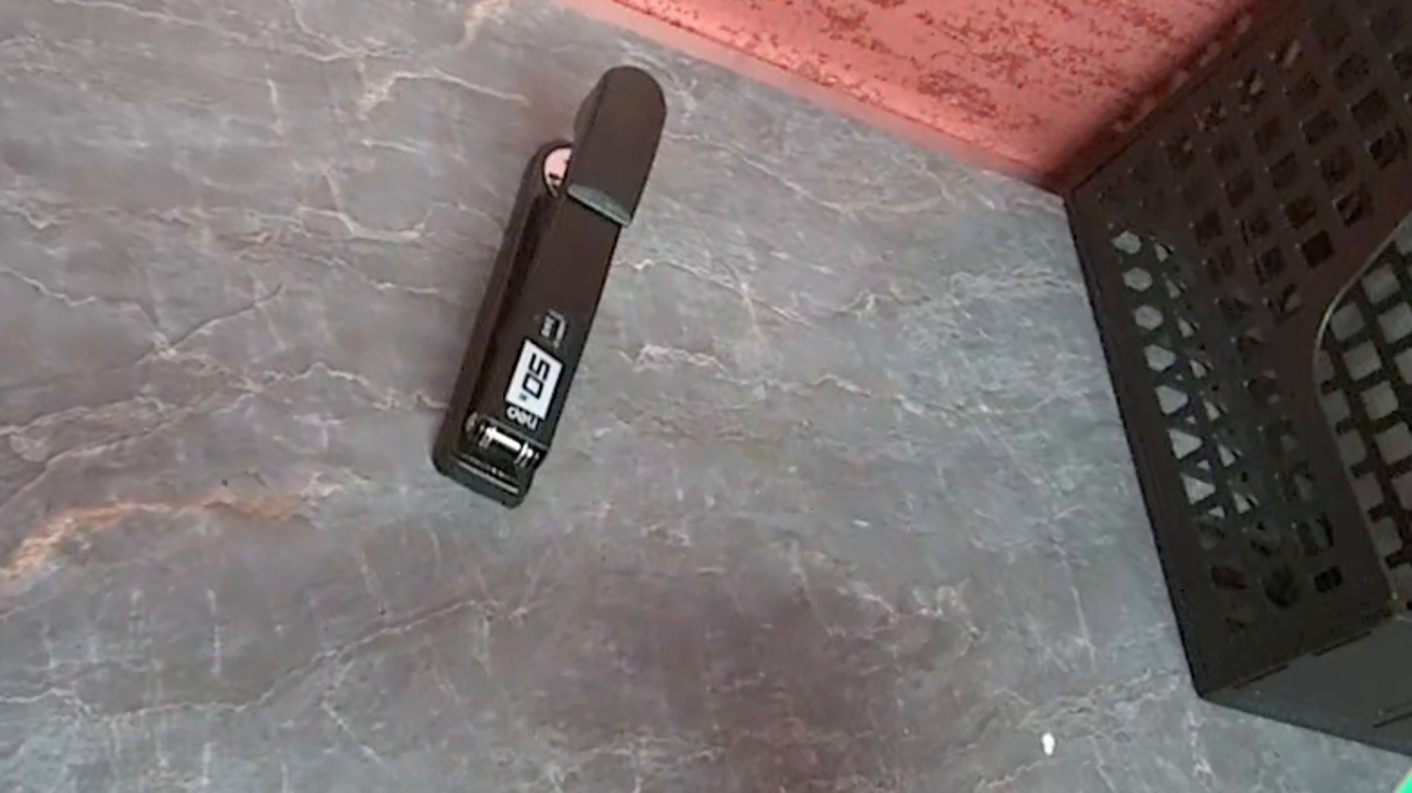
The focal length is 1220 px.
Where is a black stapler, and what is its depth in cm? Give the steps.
Location: (581, 184)
Endpoints: (473, 488), (624, 68)
Apparent span = sqrt((624 - 473)^2 + (488 - 68)^2) = 446 px
Physical span ≈ 14.9 cm
Distance = focal length * physical span / apparent span = 1220 * 14.9 / 446 = 40.8 cm
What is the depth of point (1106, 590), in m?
0.502
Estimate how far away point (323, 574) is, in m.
0.350
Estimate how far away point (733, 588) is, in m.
0.414
